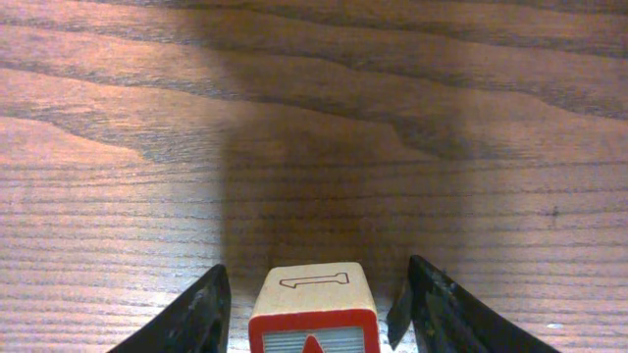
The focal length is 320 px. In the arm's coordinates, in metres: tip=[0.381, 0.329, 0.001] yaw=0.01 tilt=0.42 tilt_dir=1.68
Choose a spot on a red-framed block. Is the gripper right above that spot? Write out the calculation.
Red-framed block: pixel (314, 300)
Where the gripper would land: (310, 291)
Error right in the picture ≈ 0.002 m
Error up in the picture ≈ 0.005 m, after correcting for the viewing angle (in raw pixels, the point is below the landing spot)
Picture right, in the arm's axes = (cos(yaw), sin(yaw)) = (cos(0.01), sin(0.01)) = (1.000, 0.010)
Picture up, in the arm's axes = (-sin(yaw), cos(yaw)) = (-0.010, 1.000)
Move = error right * picture right + error up * picture up = 0.002 * (1.000, 0.010) + 0.005 * (-0.010, 1.000) = (0.002, 0.005) m
Target = tip + move = (0.381, 0.329) + (0.002, 0.005) = (0.383, 0.334) m
Distance to move = sqrt(0.002^2 + 0.005^2) = 0.005 m
Lined up (within 0.02 m)? 0.005 < 0.02, so yes
